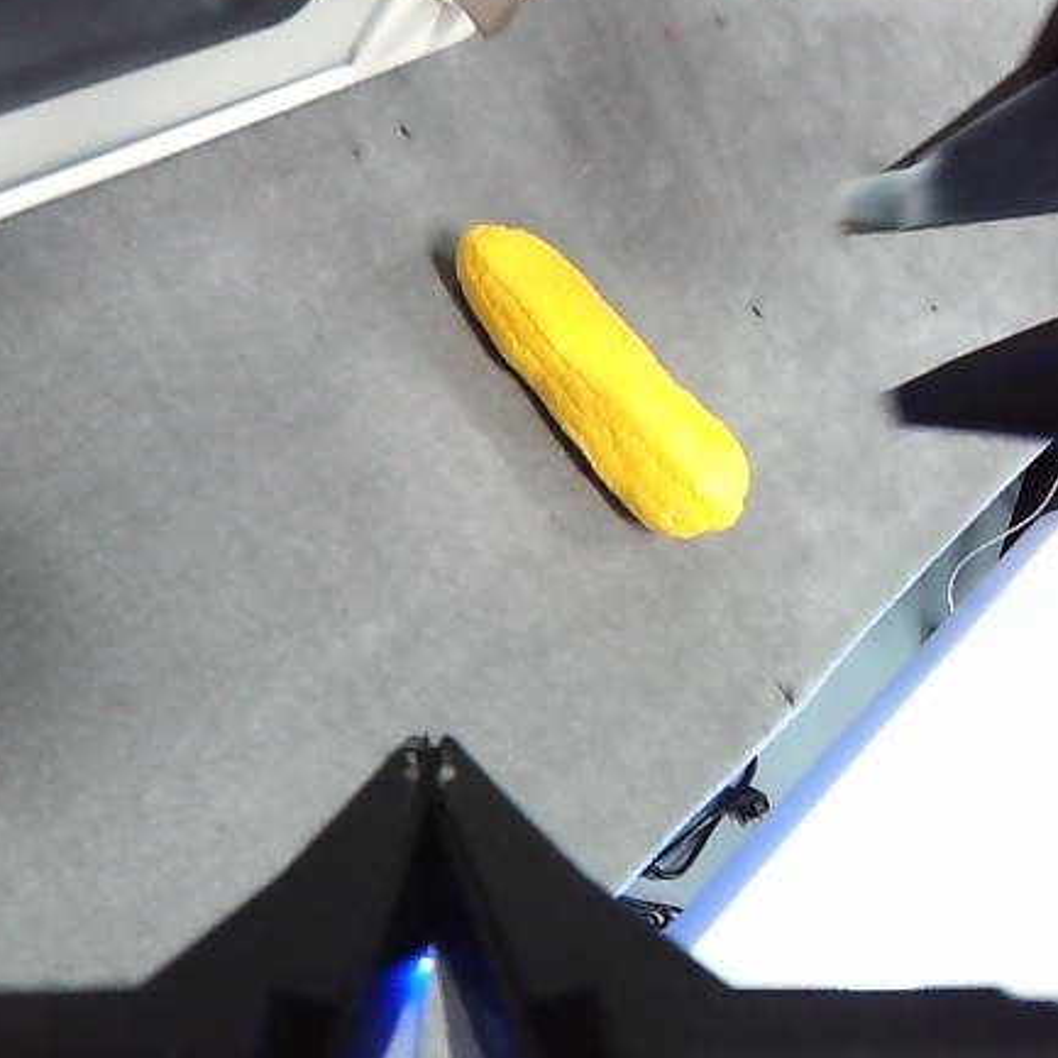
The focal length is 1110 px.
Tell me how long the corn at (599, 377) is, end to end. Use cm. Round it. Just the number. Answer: 14
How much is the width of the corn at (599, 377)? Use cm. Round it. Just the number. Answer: 4
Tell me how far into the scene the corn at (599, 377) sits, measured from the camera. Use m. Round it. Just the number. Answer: 0.37
